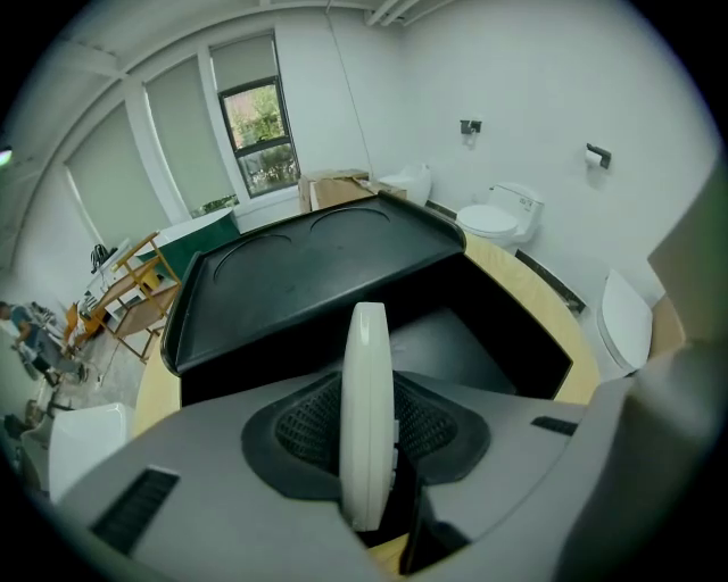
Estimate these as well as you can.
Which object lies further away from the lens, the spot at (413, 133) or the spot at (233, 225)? the spot at (413, 133)
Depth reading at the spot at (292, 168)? 2.20 m
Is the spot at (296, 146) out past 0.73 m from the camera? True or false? true
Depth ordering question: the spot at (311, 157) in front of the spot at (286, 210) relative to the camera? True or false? true
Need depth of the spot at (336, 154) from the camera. 2.05 m
